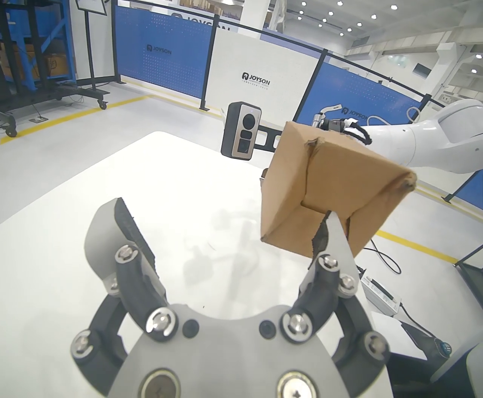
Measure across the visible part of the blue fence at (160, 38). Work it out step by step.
Physical size ≈ 90.2 cm
Edge pixels: (151, 83), (166, 15)
Apparent size = √((166 − 151)² + (83 − 15)²) = 70 px
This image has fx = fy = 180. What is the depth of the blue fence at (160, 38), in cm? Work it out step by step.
Depth = focal length × physical size ÷ apparent size = 180 × 90.2 ÷ 70 = 231.9 cm
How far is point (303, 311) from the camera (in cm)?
6.4
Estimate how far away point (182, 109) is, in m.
2.59
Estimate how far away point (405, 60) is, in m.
3.33
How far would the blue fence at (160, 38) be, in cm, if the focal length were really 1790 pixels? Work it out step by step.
Depth = focal length × physical size ÷ apparent size = 1790 × 90.2 ÷ 70 = 2306.5 cm
